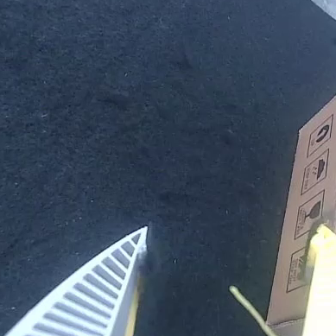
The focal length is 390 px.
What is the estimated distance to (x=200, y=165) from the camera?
24.1 centimetres

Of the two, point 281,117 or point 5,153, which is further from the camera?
point 281,117

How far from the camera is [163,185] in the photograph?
22.5 cm

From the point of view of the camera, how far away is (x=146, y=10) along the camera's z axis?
11.48 inches

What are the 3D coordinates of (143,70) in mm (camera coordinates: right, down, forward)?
(-16, -65, 263)

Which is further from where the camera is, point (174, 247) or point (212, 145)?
point (212, 145)

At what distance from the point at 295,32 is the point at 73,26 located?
0.204 metres

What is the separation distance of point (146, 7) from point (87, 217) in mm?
172

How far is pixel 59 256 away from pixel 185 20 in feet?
0.671

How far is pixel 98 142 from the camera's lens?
0.224 metres

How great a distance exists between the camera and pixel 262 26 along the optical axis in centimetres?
33.8

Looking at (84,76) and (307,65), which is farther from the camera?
(307,65)

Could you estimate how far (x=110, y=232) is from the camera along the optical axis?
7.88 inches

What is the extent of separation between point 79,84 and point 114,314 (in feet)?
0.555

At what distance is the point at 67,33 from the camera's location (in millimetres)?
255

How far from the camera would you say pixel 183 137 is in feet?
0.809

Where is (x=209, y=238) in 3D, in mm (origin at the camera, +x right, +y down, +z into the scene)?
(23, 40, 218)

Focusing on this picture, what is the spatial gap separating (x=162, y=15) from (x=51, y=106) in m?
0.123

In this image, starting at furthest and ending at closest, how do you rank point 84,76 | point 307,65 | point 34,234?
point 307,65
point 84,76
point 34,234

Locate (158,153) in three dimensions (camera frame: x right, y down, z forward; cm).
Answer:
(-0.6, -0.9, 23.4)

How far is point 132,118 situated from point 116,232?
7.4 centimetres

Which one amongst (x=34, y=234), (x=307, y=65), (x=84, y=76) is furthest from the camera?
(x=307, y=65)

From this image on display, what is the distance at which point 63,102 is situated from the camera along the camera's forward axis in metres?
0.228
